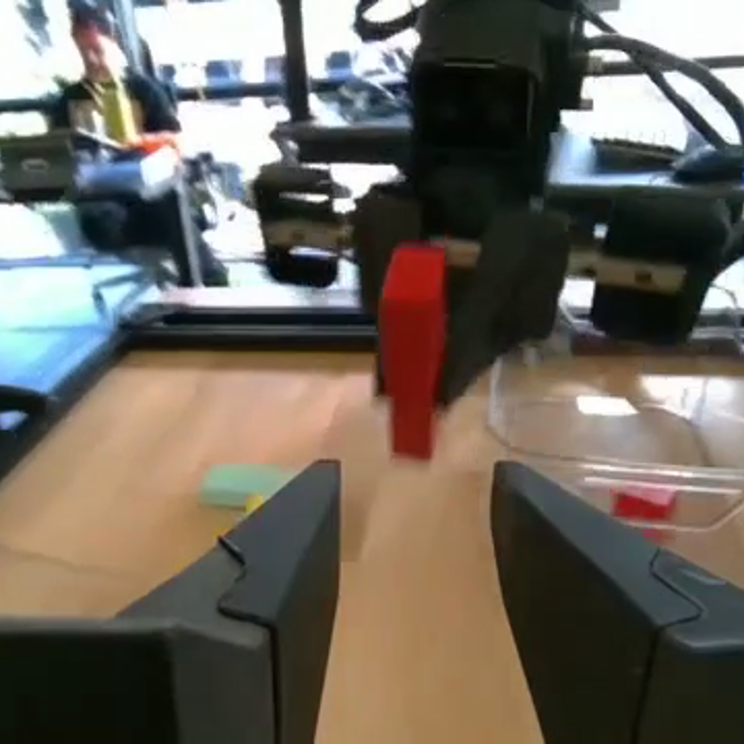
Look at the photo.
the red block at (412, 311) length ... 73 millimetres
the red block at (412, 311) span across ... 21 millimetres
